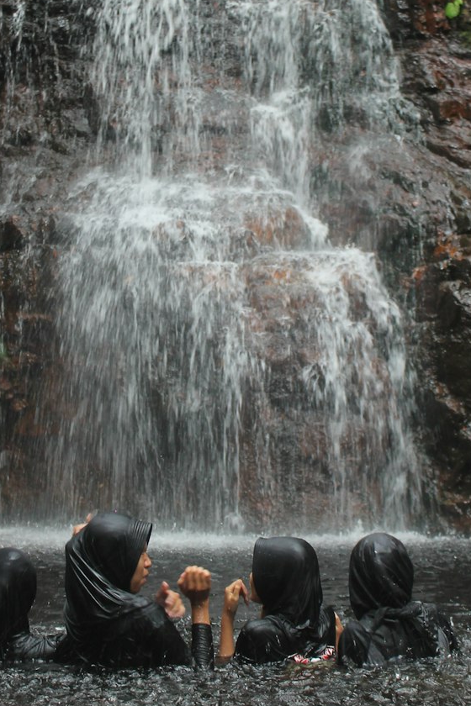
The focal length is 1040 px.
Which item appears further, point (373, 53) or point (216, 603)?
point (373, 53)

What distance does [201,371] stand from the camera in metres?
10.5

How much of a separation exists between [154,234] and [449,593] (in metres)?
5.57

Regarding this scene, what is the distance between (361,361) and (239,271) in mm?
1551

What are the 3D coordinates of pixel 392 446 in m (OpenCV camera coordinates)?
(1.57, 0.93, 10.63)

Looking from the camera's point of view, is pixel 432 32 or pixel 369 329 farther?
pixel 432 32

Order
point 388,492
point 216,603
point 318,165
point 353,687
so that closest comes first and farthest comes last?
point 353,687, point 216,603, point 388,492, point 318,165

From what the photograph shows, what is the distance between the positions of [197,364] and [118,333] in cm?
95

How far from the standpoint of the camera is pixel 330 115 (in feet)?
41.8

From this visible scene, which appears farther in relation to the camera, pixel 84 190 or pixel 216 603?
pixel 84 190

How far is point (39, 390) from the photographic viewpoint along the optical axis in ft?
35.9

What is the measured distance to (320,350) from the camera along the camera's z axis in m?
10.6

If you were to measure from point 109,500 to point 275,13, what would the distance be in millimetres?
6735

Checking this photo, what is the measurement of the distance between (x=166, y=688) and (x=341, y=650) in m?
0.82

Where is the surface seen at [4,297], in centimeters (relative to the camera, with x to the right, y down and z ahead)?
(-249, -59, 1107)

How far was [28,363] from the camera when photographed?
36.1 ft

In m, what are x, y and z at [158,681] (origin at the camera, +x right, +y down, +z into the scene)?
(-0.33, 1.37, 4.48)

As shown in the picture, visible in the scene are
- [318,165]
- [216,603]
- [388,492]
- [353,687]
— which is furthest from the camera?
[318,165]

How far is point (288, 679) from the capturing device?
14.9 feet

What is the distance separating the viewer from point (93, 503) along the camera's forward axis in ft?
34.3

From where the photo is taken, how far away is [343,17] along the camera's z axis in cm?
1310

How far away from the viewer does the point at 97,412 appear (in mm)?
10713

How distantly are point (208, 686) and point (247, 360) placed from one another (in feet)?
20.1
